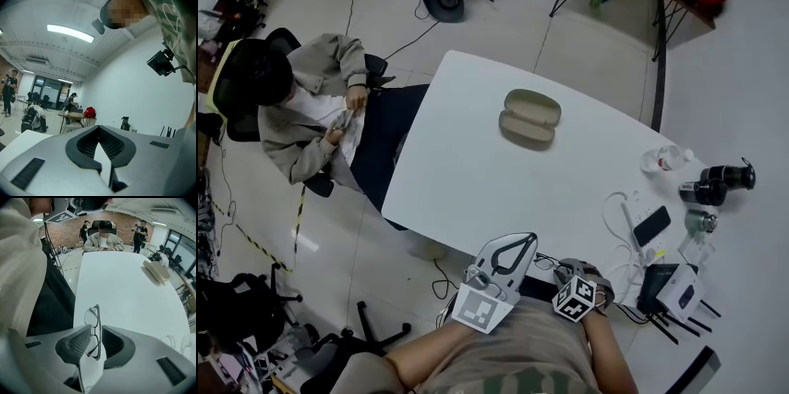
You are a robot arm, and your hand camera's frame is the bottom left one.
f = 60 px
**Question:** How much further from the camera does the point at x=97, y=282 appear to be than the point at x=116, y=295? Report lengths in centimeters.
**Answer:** 3.3 centimeters.

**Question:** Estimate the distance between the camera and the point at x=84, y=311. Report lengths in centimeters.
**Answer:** 17.0 centimeters.

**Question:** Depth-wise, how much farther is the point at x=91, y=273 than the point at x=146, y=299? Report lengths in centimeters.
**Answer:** 8.0 centimeters.

